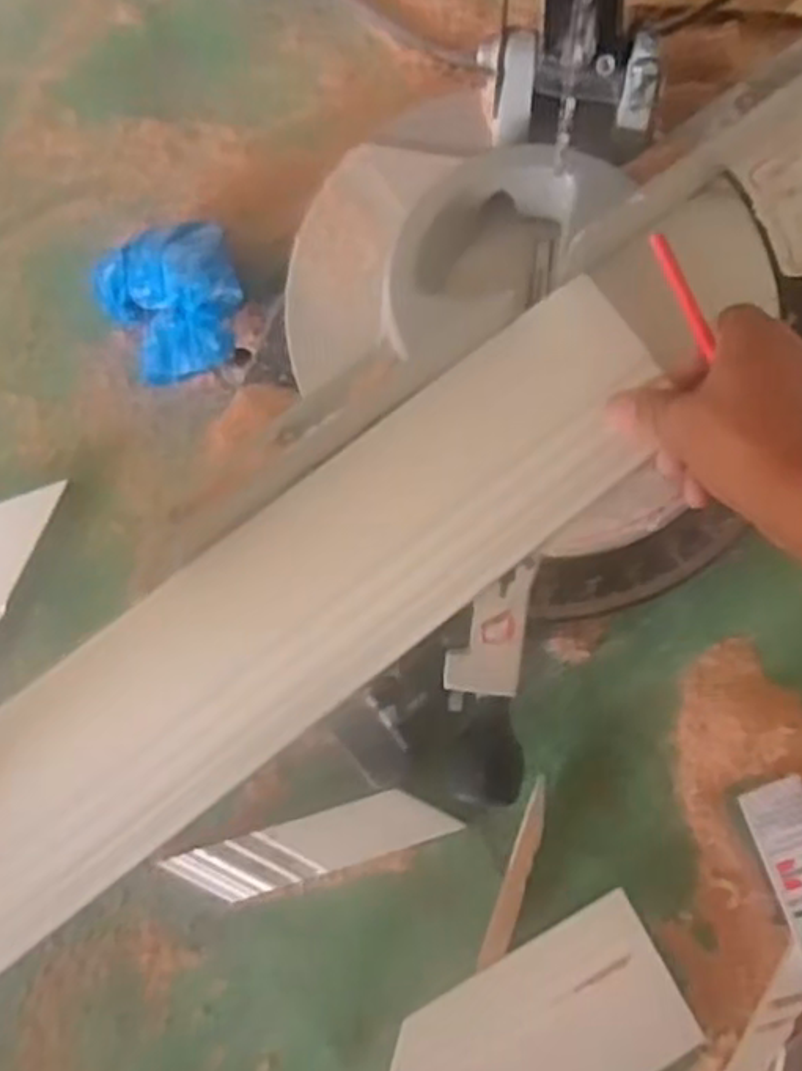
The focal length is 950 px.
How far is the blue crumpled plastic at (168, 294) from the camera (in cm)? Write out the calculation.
Edges: (146, 231), (200, 378)
Physical size ≈ 9.0 cm
Size in pixels = √((200 - 146)² + (378 - 231)²) = 157 px
Depth = focal length × physical size / size in pixels = 950 × 9.0 / 157 = 54.5 cm
